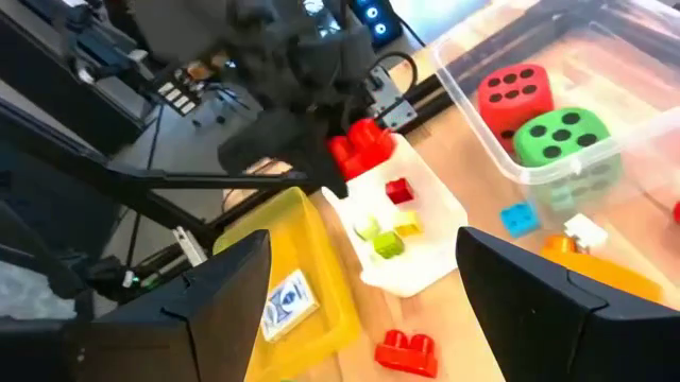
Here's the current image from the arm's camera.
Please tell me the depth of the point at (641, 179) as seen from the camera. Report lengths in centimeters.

Approximately 33.9 cm.

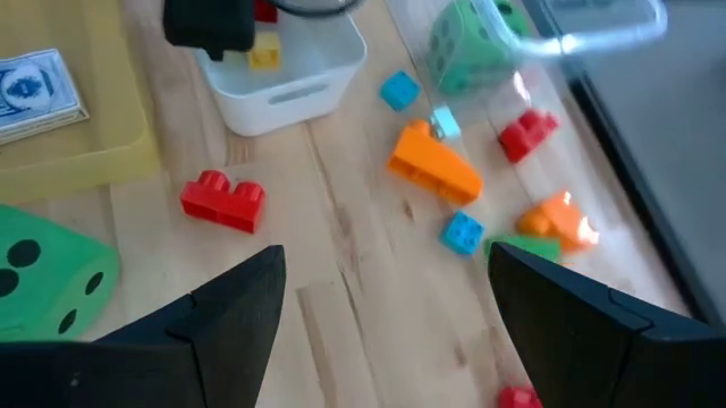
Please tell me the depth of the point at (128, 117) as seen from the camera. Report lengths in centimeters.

Approximately 34.1 cm.

